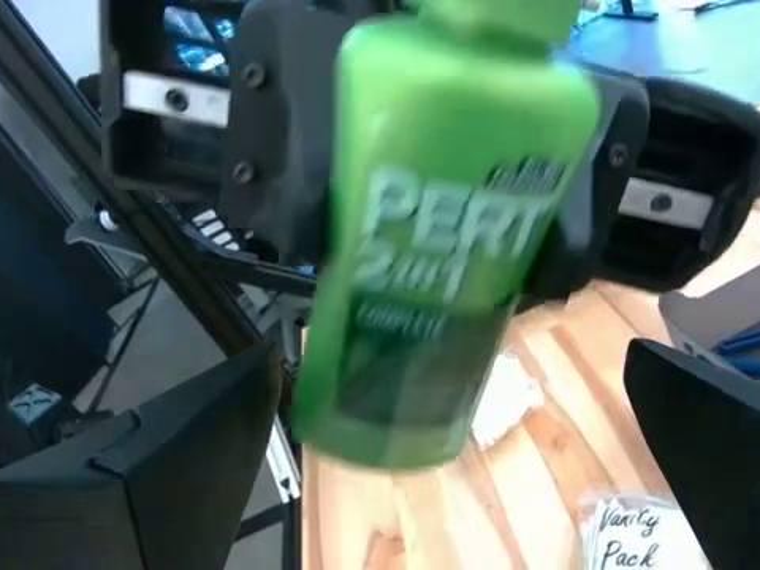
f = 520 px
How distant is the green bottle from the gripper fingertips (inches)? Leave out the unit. 2
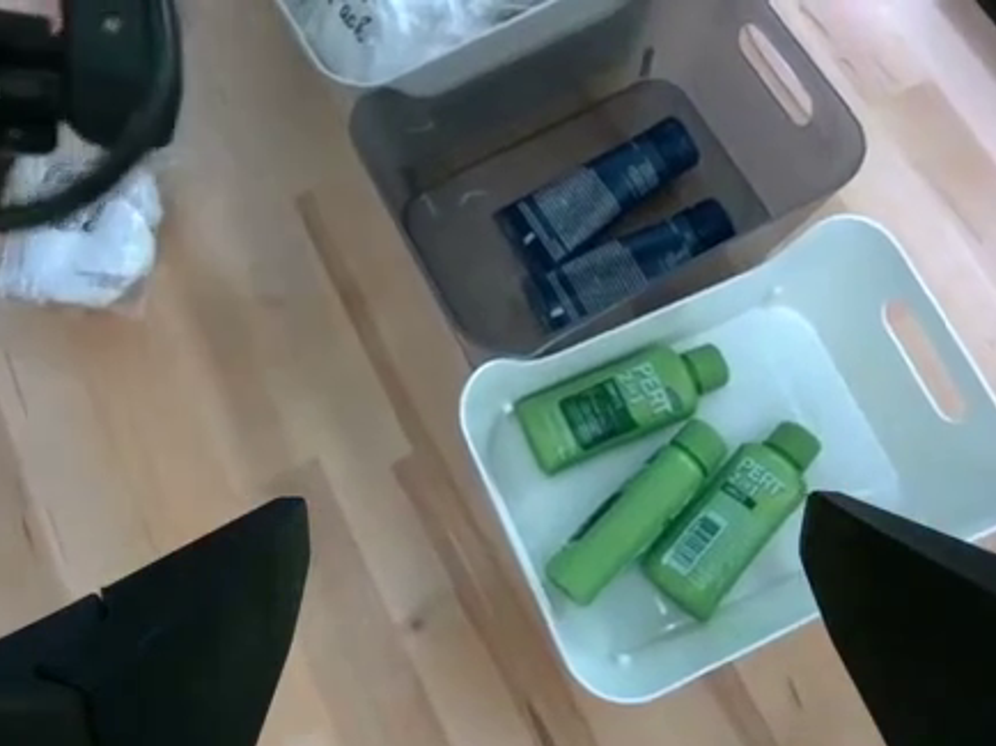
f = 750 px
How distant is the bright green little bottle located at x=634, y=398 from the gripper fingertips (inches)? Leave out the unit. 9
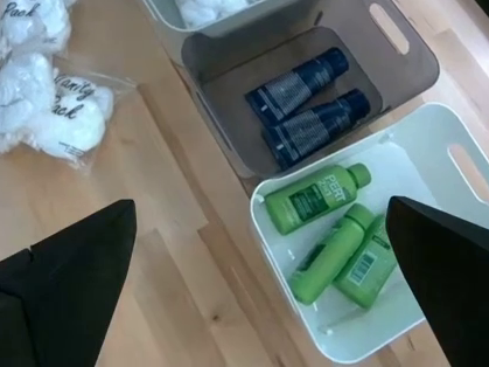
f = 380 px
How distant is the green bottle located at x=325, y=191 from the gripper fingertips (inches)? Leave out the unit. 9
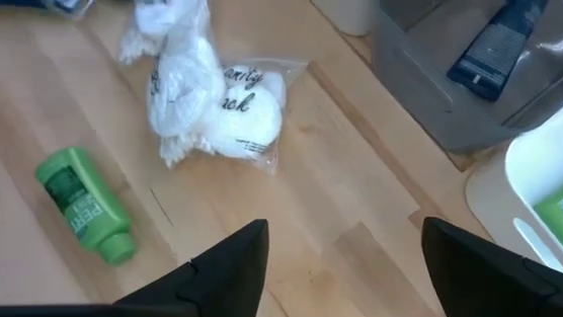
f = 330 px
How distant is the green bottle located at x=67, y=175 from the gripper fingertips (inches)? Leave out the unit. 10
